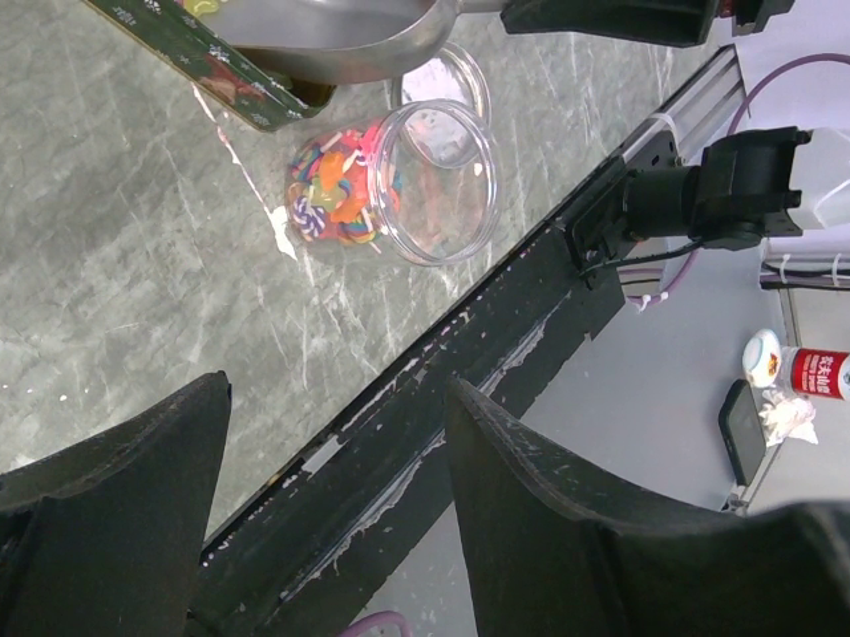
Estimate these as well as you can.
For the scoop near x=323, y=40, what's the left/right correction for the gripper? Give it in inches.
Left: 0.5 inches
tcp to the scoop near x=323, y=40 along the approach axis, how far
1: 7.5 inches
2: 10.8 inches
1
